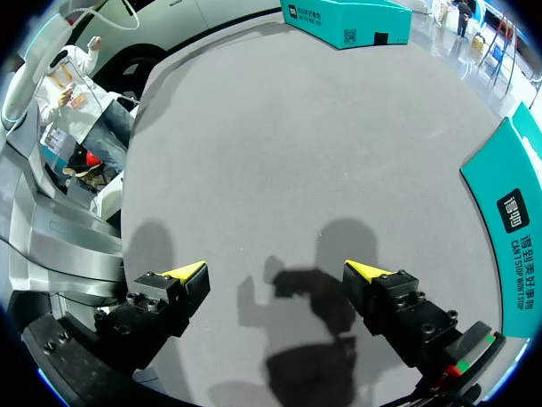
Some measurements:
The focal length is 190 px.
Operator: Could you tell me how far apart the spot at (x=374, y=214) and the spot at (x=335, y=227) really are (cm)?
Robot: Approx. 5.3 cm.
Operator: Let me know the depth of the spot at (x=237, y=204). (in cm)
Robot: Approx. 25.4 cm.
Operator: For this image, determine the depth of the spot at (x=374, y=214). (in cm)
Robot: Approx. 20.7 cm.
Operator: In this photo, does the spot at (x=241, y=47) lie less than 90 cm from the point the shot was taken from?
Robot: Yes.
